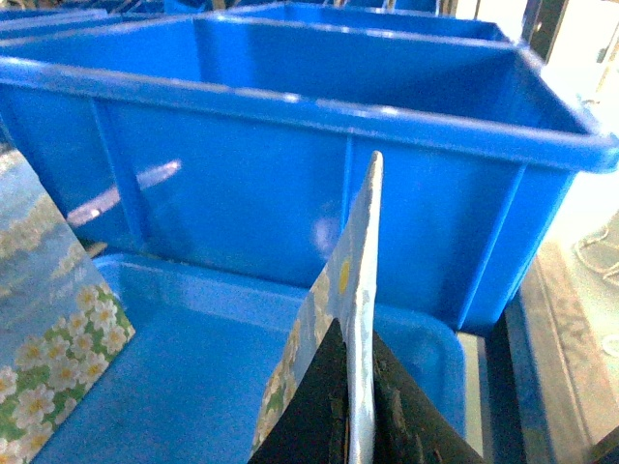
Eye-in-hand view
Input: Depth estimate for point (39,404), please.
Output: Its depth is about 23.3 cm.
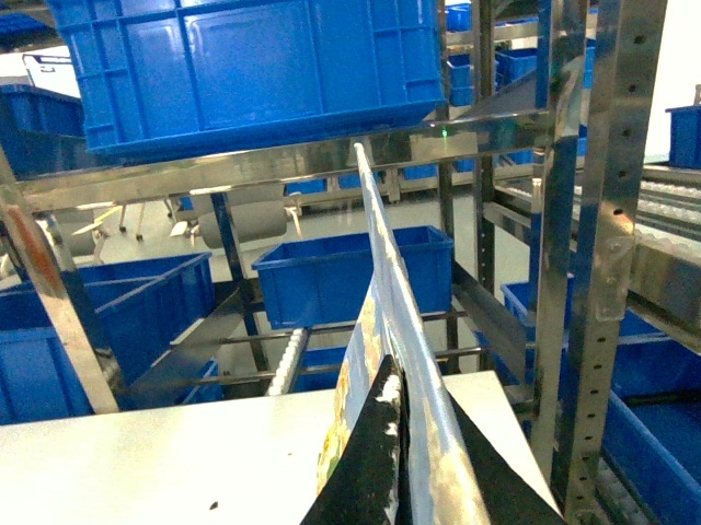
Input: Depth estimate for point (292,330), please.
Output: Its depth is about 104.7 cm.
